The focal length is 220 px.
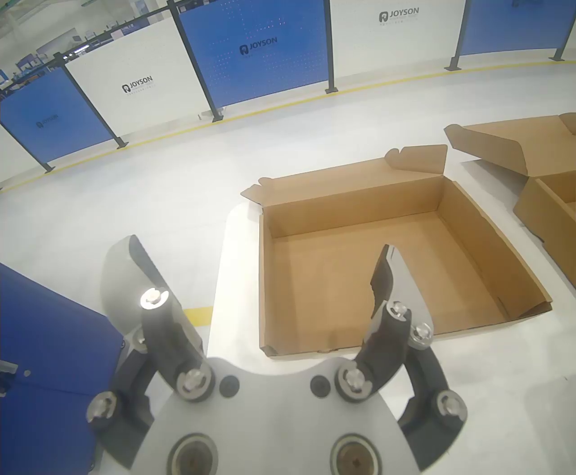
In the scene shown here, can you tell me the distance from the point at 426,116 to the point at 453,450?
2484mm

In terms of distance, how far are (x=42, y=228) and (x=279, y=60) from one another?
3.292 m

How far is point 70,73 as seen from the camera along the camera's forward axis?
7.927 feet

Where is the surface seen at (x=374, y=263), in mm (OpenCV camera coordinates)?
(153, 42, 346)

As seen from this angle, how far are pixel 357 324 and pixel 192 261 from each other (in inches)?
53.66

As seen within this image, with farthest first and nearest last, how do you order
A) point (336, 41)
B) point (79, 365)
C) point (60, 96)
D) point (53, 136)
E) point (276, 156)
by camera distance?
point (53, 136) → point (60, 96) → point (336, 41) → point (276, 156) → point (79, 365)

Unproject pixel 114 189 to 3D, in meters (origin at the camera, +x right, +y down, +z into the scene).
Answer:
(-1.889, -0.554, 2.381)

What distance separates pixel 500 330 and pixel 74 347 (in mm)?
1378

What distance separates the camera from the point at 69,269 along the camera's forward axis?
1.673 m

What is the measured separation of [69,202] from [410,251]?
136.62 inches

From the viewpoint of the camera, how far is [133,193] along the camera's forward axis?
87.43 inches

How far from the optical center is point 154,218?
1.861m

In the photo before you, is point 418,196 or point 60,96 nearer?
point 418,196

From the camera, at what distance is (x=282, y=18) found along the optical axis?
6.961 feet

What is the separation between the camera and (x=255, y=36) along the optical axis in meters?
2.254

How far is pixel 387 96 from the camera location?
2.353m

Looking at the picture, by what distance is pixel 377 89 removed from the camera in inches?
99.30

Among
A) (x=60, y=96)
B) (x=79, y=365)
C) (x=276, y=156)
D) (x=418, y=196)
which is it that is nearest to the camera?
(x=418, y=196)

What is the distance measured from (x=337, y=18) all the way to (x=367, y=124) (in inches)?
49.35

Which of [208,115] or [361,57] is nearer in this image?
[361,57]

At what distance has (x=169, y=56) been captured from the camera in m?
2.400

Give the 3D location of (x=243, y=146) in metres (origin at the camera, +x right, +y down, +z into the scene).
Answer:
(-0.395, -0.990, 2.320)

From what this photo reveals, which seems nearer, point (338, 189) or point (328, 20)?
point (338, 189)
